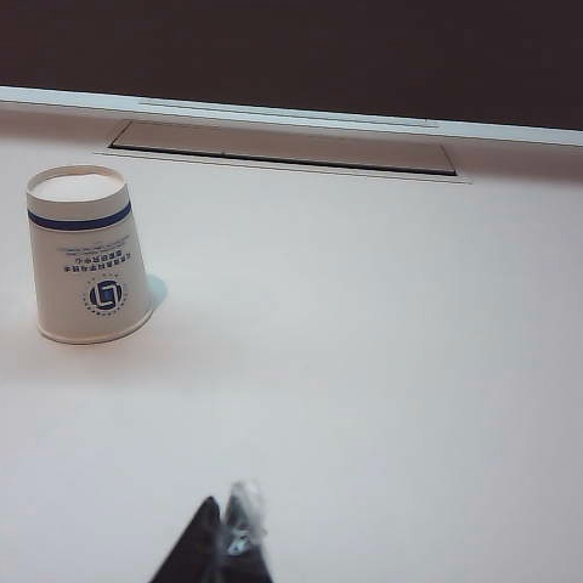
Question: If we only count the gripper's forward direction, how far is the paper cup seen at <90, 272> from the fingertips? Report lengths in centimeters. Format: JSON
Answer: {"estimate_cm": 20.3}

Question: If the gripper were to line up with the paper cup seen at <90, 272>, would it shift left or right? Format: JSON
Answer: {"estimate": "left"}

